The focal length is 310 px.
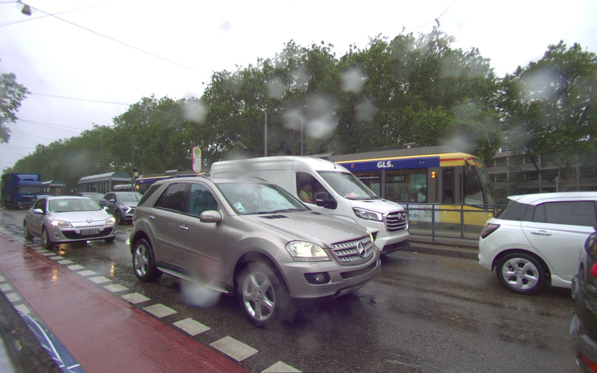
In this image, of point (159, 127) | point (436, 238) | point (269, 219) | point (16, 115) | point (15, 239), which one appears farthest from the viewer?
point (159, 127)

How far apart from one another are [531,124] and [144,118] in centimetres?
6568

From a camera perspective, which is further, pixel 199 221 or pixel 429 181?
pixel 429 181

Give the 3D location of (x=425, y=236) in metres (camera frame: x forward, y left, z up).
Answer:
(8.52, -3.61, -1.36)

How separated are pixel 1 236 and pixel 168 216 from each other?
11817 mm

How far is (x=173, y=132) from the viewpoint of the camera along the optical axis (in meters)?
59.6

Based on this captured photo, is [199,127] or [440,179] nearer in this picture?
[440,179]

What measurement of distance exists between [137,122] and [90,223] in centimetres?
5354

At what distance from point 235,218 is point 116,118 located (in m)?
83.1

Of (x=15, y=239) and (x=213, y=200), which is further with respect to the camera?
(x=15, y=239)

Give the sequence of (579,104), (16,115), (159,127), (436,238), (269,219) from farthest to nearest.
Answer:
(159,127), (579,104), (16,115), (436,238), (269,219)

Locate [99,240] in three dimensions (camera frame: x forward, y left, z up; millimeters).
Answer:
(8839, 5531, -1521)

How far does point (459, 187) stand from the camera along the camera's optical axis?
12.6 meters

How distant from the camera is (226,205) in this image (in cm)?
400

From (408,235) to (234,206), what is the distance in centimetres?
421

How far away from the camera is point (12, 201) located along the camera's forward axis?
33805 mm

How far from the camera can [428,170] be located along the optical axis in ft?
37.1

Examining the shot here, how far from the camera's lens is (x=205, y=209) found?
4.58m

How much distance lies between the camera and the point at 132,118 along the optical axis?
61.8 metres

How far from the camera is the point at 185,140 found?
50.8 meters

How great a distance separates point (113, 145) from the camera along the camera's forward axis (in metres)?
61.8

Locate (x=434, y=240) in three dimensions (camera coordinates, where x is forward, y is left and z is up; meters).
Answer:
(8.39, -3.80, -1.43)

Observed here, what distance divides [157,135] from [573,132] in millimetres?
60169
